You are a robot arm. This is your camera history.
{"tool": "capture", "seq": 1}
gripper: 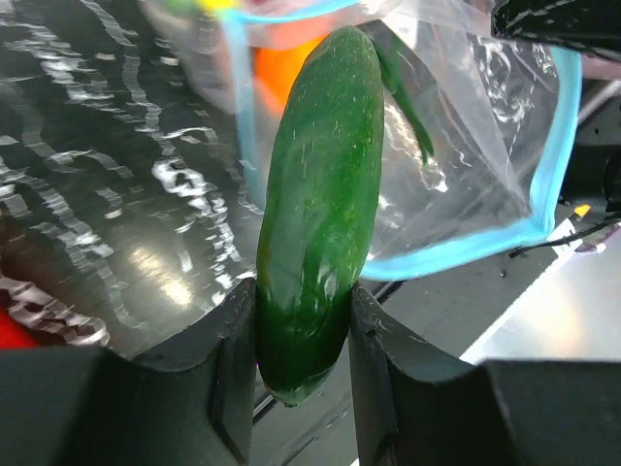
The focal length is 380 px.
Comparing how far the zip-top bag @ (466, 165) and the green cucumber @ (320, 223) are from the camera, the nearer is the green cucumber.
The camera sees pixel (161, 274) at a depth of 339 millimeters.
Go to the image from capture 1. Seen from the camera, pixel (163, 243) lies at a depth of 335 millimeters.
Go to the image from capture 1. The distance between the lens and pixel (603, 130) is 411 millimeters.
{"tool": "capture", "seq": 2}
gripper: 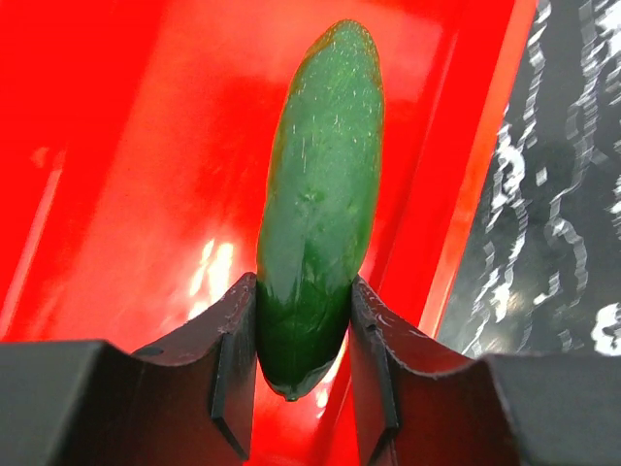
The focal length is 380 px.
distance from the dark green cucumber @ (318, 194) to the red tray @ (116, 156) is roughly 224 millimeters
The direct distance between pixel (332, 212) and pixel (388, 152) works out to 186 millimeters.
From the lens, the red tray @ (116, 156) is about 279 millimeters away.
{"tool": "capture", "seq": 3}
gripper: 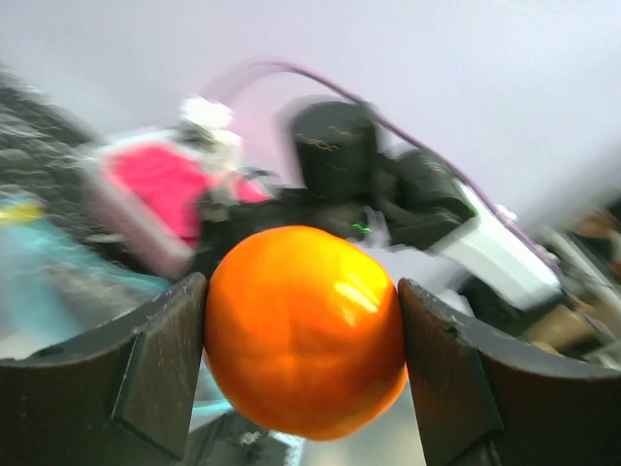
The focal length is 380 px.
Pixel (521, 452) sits 64 millimeters from the camera.
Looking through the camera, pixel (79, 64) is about 684 millimeters away.
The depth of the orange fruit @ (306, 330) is 124 millimeters.
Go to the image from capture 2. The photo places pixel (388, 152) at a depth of 288 millimeters.
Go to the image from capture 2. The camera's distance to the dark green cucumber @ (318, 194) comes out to 117 millimeters.
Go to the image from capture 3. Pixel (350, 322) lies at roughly 124 millimeters from the camera.
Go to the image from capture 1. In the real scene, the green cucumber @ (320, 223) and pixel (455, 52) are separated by 335 millimeters, point to point.
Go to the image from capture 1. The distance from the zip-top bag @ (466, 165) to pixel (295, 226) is 329 millimeters.
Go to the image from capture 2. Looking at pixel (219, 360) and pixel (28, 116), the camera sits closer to pixel (219, 360).
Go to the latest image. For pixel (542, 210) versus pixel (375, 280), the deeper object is pixel (542, 210).
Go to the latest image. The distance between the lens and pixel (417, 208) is 297 millimeters.
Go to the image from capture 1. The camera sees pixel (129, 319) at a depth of 339 millimeters.
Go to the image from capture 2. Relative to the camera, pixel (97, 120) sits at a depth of 281 millimeters.
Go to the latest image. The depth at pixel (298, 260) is 132 millimeters.
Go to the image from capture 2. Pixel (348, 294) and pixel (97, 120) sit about 255 millimeters from each other.
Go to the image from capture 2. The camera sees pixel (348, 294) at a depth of 125 millimeters.
